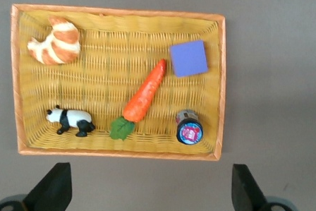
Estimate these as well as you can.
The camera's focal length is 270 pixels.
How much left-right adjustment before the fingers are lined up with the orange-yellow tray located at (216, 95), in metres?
0.103 m to the right.
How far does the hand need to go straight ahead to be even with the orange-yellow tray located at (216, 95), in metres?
0.367 m.
